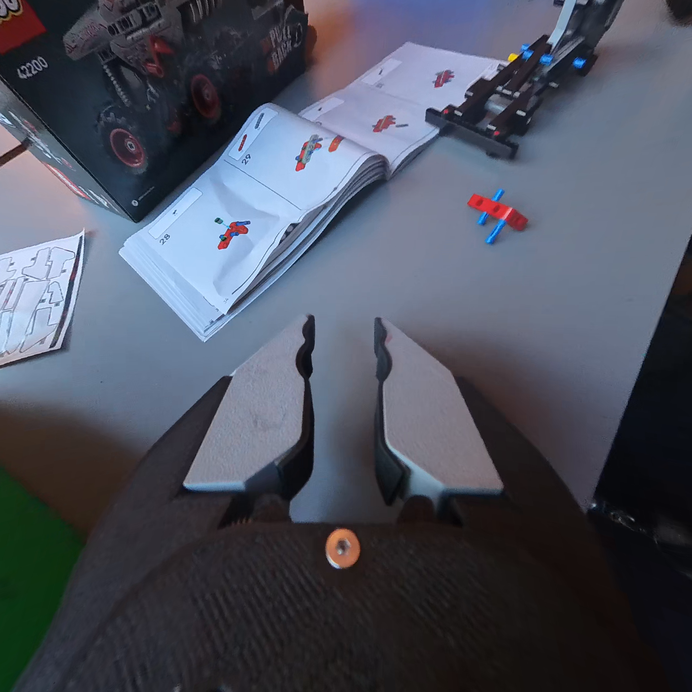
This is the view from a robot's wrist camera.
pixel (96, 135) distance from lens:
203 mm.
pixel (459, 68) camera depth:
296 mm.
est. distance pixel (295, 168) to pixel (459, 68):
225 mm.
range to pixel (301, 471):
73 mm.
